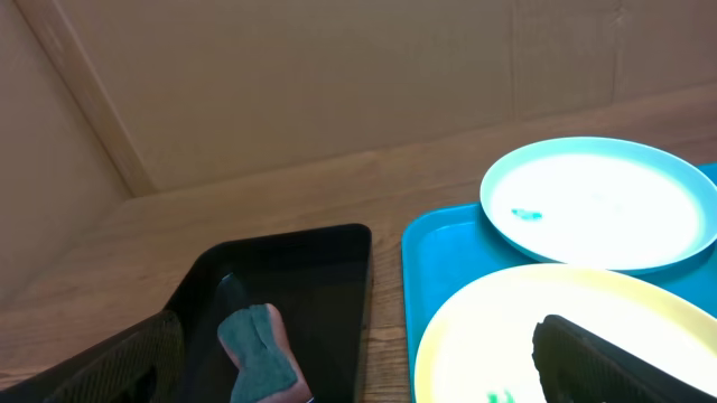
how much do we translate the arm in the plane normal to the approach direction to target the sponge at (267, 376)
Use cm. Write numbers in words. six centimetres to the left / fourteen centimetres down
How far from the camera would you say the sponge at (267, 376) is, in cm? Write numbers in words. twenty-five centimetres
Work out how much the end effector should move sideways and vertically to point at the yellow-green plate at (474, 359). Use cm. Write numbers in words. eight centimetres to the right / thirteen centimetres down
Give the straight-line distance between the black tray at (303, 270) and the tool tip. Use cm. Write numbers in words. twenty-nine centimetres
